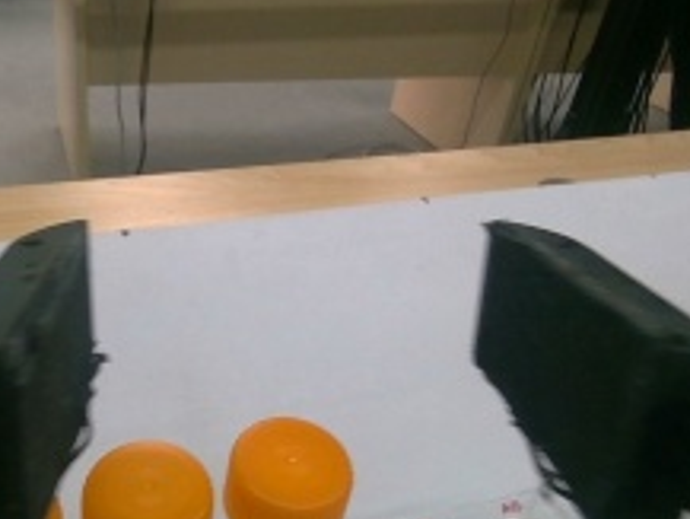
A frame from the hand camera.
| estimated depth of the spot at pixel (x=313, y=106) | 2.442 m |
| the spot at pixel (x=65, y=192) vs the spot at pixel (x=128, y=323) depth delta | 0.125 m |
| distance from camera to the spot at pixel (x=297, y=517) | 0.109 m |
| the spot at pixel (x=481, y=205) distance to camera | 0.480 m |
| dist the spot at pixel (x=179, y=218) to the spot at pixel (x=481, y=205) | 0.199 m |
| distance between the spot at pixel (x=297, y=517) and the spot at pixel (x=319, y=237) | 0.307 m |
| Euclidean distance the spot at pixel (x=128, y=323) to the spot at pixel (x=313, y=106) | 2.199 m |
